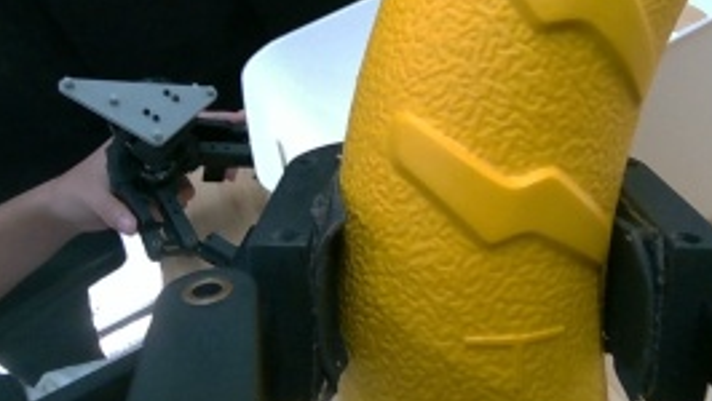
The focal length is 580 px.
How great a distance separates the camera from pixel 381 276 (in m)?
0.08

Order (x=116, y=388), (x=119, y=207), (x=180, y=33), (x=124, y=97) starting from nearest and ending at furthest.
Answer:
(x=116, y=388) → (x=124, y=97) → (x=119, y=207) → (x=180, y=33)

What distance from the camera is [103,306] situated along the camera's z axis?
23.44 inches

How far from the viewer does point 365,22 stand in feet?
1.28

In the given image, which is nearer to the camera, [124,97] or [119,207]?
[124,97]

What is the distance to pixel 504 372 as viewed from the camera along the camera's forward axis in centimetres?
7.7

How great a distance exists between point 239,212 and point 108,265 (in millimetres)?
171

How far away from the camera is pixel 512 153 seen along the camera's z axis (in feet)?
0.23

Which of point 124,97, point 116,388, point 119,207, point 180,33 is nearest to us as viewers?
point 116,388

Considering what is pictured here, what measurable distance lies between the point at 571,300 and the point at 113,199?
1.332ft

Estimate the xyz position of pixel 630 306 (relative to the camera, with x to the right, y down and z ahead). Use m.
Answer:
(0.037, 0.014, 0.077)

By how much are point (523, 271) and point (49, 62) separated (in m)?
1.39

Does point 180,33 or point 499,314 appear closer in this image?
point 499,314

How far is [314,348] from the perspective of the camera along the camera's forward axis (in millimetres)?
78

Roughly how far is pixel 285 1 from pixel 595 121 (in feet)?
4.49

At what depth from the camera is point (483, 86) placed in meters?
0.07

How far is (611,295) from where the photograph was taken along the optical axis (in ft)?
0.27

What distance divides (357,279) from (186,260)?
1.457 ft

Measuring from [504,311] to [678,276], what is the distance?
0.072 feet

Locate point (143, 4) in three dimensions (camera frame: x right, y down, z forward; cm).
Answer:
(-44.8, -41.9, 125.3)

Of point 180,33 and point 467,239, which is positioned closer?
point 467,239

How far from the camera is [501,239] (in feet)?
0.24

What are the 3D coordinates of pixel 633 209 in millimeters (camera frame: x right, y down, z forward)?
(40, 1, 80)
